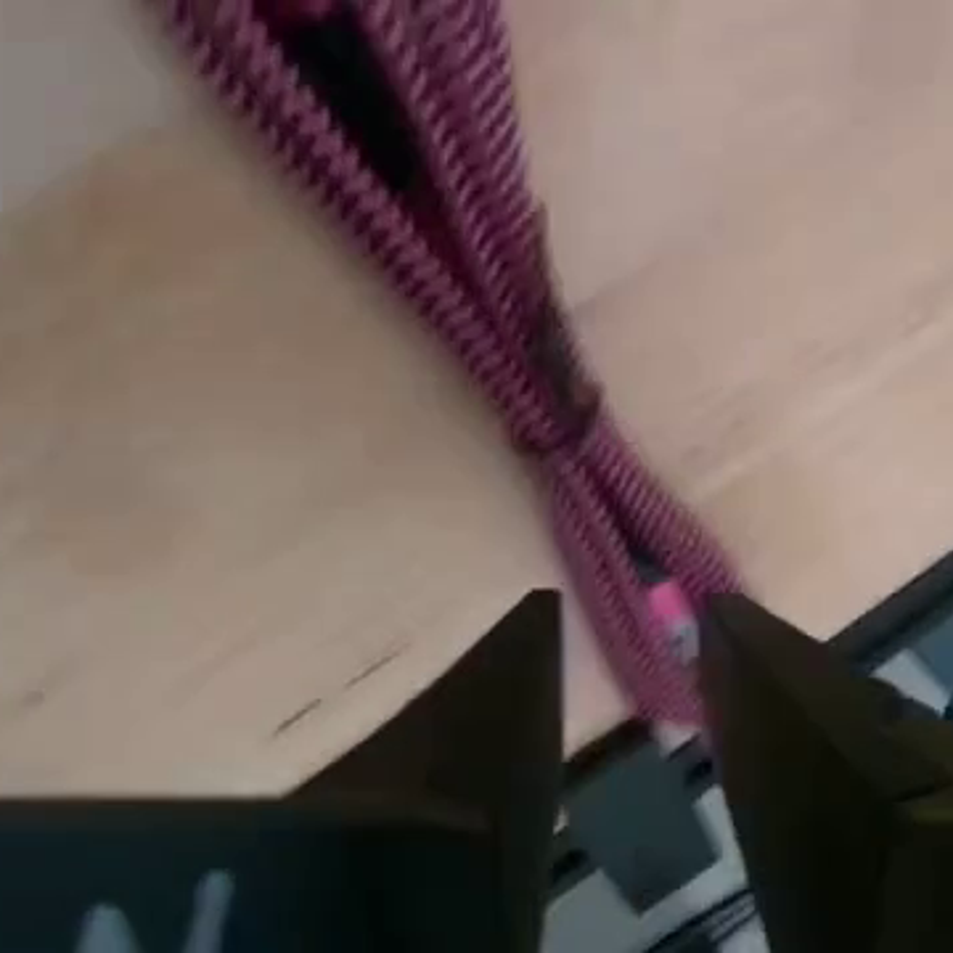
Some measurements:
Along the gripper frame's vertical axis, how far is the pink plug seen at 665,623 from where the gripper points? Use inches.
down 0.8 in

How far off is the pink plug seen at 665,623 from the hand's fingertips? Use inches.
about 1.8 in

